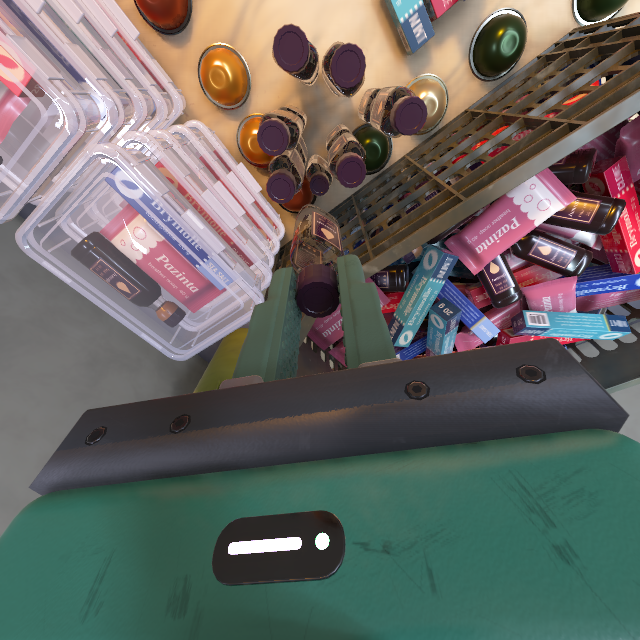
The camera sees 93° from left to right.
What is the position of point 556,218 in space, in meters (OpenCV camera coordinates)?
(0.217, -0.093, 0.277)

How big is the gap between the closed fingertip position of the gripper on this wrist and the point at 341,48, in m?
0.129

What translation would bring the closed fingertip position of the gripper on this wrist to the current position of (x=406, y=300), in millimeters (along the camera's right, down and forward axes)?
(94, -1, 174)

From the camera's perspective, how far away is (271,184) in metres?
0.207

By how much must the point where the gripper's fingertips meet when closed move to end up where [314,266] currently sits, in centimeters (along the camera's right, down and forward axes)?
(-0.2, -0.4, -1.4)

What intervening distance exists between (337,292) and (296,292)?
0.018 metres

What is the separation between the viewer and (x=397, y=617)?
34 mm

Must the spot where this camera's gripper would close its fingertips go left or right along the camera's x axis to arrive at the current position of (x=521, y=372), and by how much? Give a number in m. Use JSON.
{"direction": "right", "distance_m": 0.038}

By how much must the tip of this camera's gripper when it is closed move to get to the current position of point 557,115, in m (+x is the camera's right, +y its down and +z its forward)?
(0.170, -0.126, 0.064)

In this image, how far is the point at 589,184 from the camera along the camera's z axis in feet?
0.903

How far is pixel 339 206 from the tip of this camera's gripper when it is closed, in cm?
29.0

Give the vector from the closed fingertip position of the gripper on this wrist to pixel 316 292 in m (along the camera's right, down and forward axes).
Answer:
(-0.001, 0.009, -0.021)

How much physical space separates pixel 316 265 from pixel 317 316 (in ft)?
0.077

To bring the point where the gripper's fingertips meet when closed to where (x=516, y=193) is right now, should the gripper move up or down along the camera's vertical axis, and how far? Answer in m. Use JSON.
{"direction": "up", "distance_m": 0.092}

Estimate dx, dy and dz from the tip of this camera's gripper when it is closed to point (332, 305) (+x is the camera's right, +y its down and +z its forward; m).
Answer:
(0.006, 0.014, -0.017)

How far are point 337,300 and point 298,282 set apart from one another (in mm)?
19

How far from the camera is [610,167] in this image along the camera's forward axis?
0.259 metres

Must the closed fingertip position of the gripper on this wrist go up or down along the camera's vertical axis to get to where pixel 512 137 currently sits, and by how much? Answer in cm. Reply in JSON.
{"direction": "up", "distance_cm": 13.2}

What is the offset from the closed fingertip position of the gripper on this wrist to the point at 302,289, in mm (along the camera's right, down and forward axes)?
(-7, 7, -22)

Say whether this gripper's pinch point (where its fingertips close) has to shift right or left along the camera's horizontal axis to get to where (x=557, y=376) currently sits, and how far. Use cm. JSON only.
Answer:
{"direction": "right", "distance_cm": 4.3}
